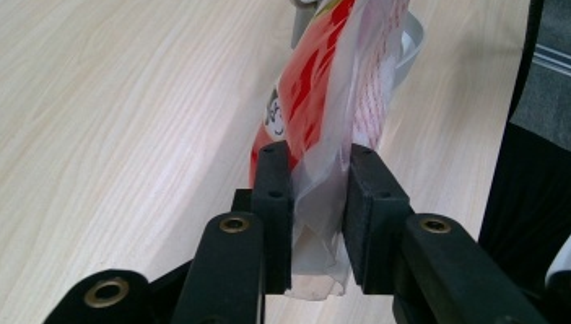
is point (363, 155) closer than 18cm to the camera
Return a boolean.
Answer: true
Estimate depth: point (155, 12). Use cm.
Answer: around 40.4cm
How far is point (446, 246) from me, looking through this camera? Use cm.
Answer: around 6.9cm
